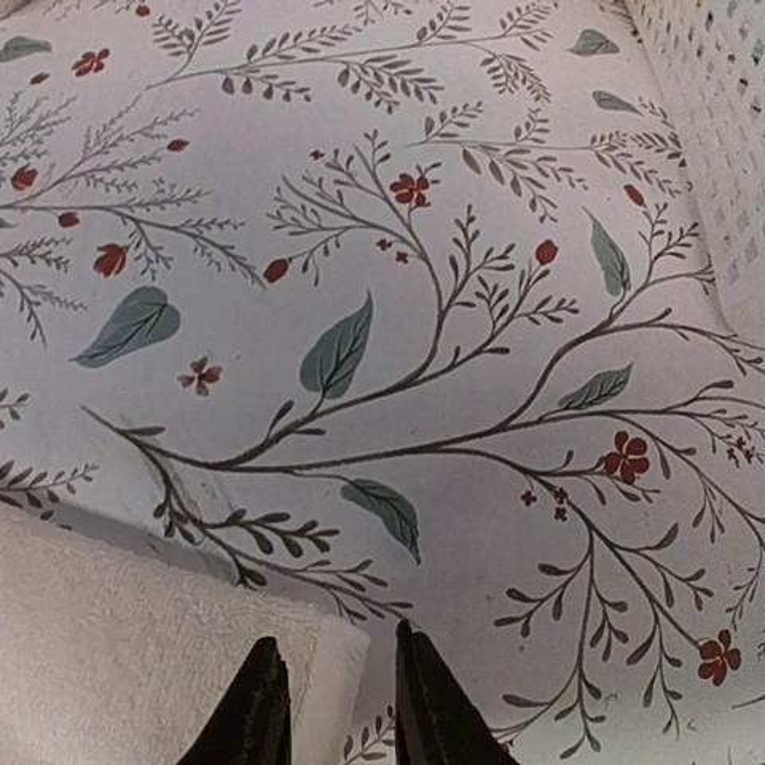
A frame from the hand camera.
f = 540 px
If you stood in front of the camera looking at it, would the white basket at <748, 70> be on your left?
yes
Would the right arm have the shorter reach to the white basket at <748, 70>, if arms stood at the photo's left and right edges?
yes
